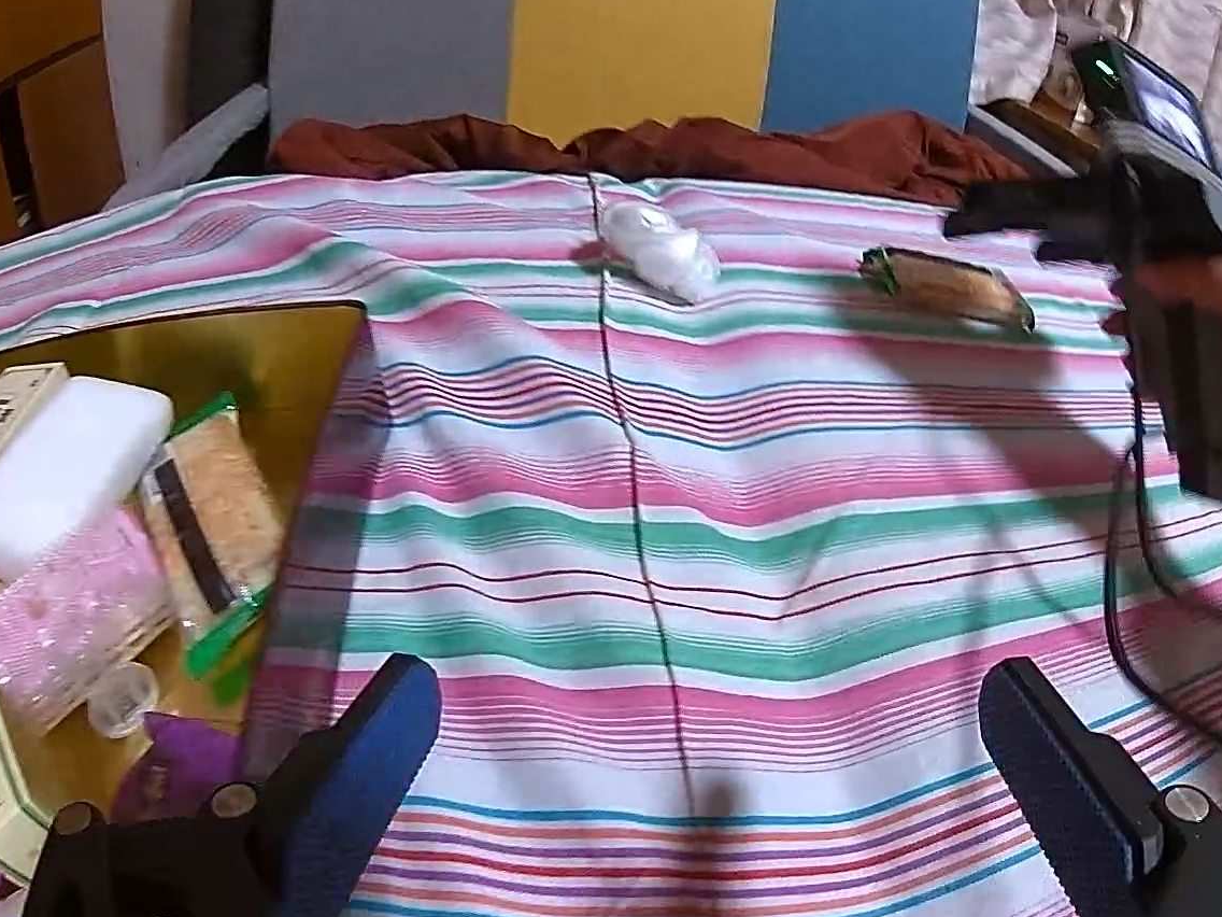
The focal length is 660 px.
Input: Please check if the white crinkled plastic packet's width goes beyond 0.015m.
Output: Yes.
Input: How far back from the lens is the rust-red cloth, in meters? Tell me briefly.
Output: About 0.465m.
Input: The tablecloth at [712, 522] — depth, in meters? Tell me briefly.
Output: 0.232m from the camera.
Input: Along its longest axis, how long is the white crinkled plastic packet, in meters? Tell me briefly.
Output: 0.071m, roughly.
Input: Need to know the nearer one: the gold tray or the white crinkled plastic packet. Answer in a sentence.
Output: The gold tray sits closer.
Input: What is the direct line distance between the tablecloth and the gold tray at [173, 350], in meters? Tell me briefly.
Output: Close to 0.237m.
